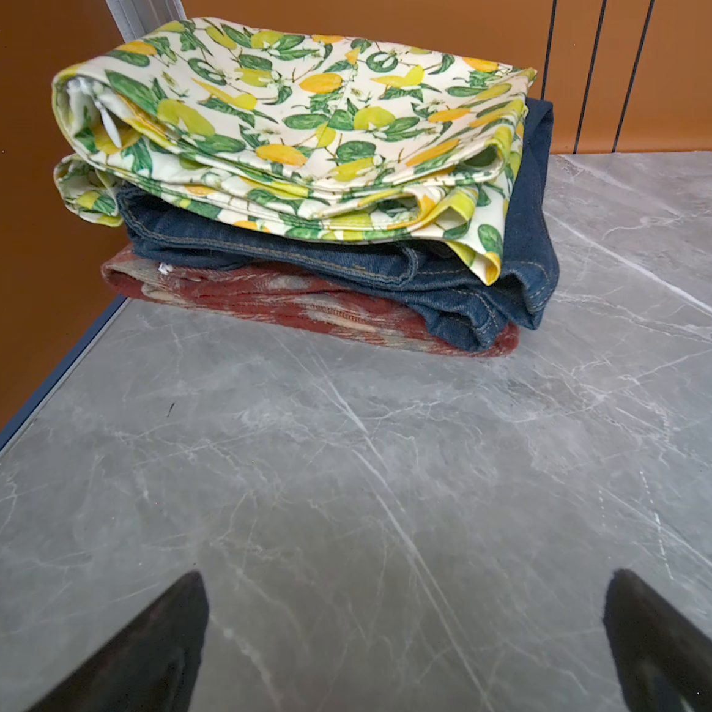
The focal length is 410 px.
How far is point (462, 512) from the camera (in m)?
0.173
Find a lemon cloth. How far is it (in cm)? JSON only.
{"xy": [335, 139], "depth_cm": 20.6}
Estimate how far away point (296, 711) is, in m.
0.136
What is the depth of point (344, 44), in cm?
25.3
